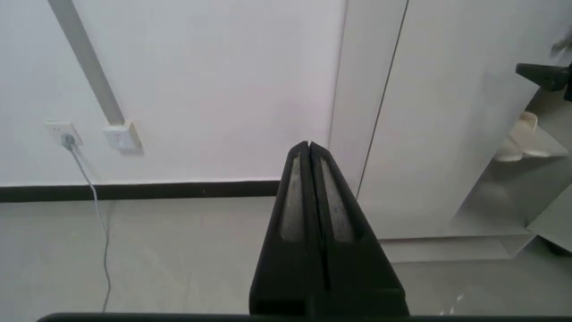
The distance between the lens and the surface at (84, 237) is 80.7 cm.
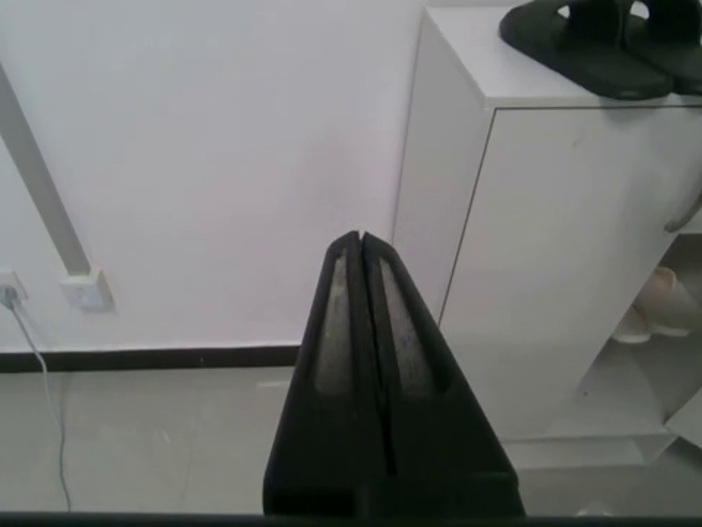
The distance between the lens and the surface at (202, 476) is 84.7 cm.
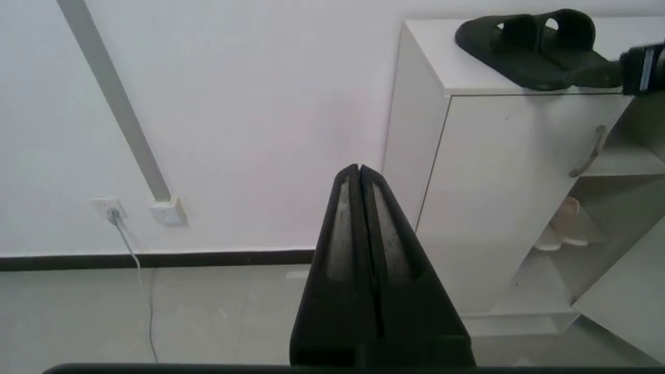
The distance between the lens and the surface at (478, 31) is 46.1 cm.
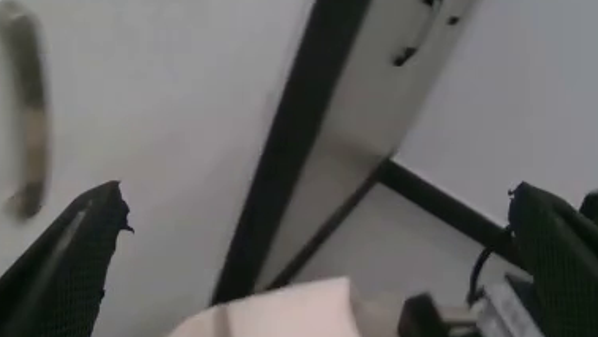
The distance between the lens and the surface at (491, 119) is 126.0 cm.
